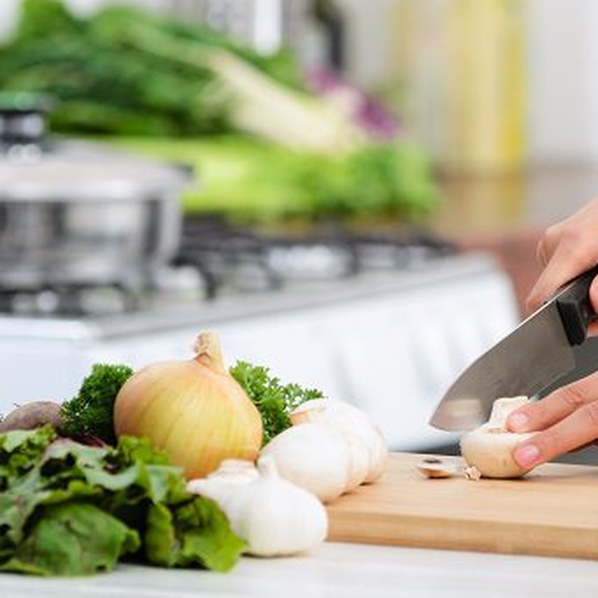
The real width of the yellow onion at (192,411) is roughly 8 cm.
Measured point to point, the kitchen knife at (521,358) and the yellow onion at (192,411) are 28 cm apart.
